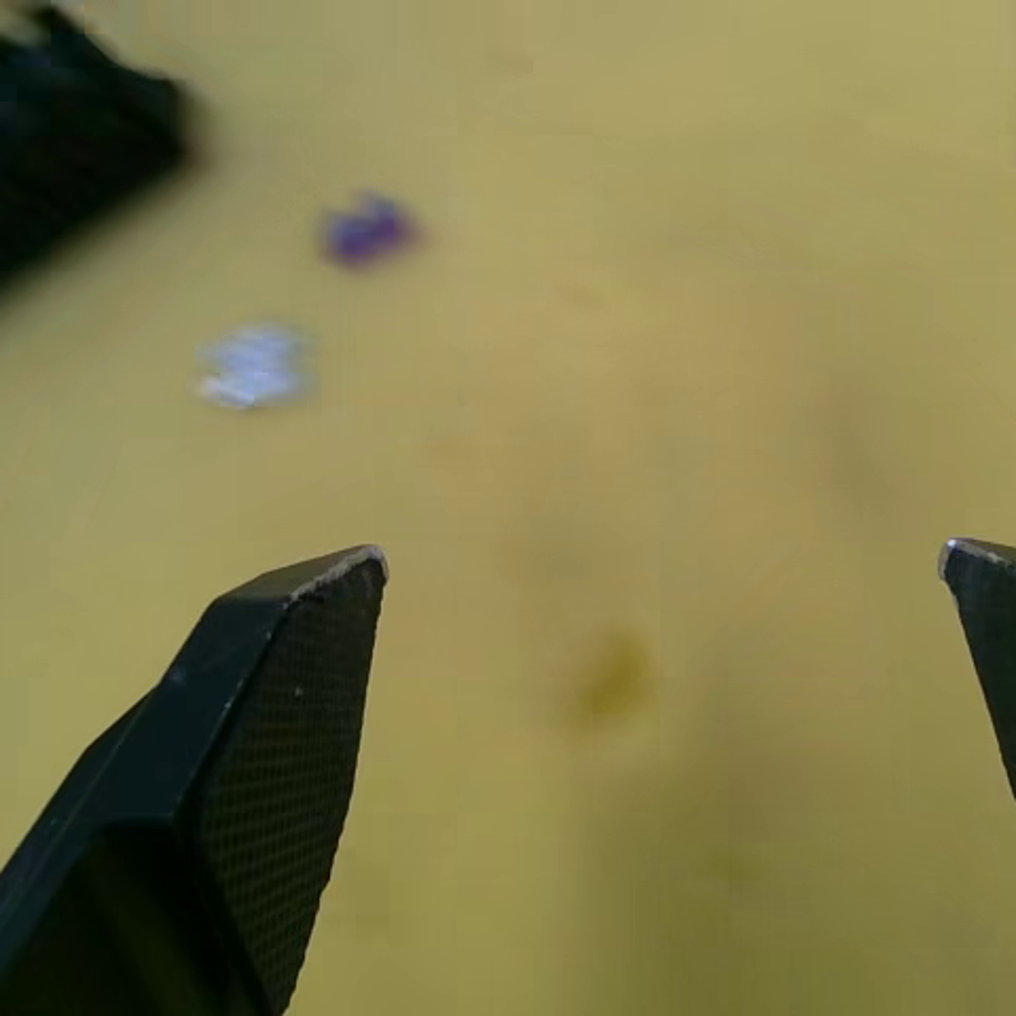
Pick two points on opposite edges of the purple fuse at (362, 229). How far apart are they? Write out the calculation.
Real size ~ 1.8 cm
Edges: (329, 246), (399, 211)
Size in pixels = sqrt((399 - 329)**2 + (246 - 211)**2) = 78 px
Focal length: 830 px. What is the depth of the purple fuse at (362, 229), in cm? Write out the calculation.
Distance = focal length * real size / size in pixels = 830 * 1.8 / 78 = 19.2 cm
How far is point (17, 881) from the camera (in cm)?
5.5
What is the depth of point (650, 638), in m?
0.129
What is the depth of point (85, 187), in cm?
20.0
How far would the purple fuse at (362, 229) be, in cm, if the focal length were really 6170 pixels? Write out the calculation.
Distance = focal length * real size / size in pixels = 6170 * 1.8 / 78 = 142.4 cm
